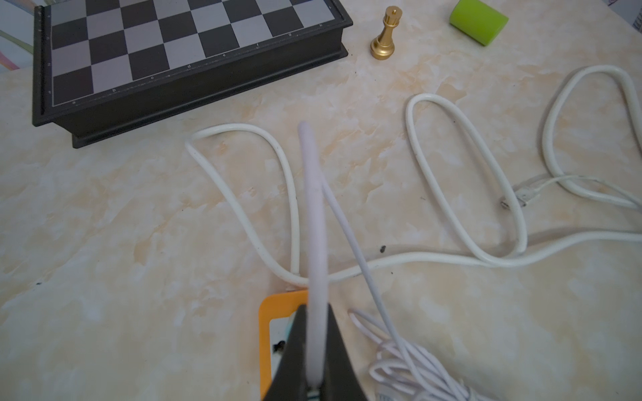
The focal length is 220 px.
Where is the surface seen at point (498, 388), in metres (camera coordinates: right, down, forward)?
(0.136, 0.135, 0.165)

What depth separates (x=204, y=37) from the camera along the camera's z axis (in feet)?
0.770

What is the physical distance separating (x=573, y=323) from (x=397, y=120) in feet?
0.716

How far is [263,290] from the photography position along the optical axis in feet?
0.612

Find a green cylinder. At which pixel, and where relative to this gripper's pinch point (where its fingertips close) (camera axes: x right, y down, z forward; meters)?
(477,20), offset (0.198, -0.244, 0.175)

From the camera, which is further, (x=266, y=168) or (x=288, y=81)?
(x=288, y=81)

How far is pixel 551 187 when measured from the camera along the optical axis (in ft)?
0.721

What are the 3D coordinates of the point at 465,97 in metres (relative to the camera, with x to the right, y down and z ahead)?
(0.175, -0.102, 0.258)

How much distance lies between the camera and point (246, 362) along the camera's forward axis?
17.0cm

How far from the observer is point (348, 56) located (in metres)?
0.278

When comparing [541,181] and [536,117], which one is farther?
[536,117]

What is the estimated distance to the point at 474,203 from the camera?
0.214m

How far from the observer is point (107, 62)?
0.729ft

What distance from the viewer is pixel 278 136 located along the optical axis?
0.781 ft

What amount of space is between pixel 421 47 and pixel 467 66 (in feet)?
0.193

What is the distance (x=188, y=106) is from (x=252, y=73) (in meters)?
0.078

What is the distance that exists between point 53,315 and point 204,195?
5.59 inches

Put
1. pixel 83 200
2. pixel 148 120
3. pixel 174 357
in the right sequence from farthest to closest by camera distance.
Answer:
1. pixel 148 120
2. pixel 83 200
3. pixel 174 357
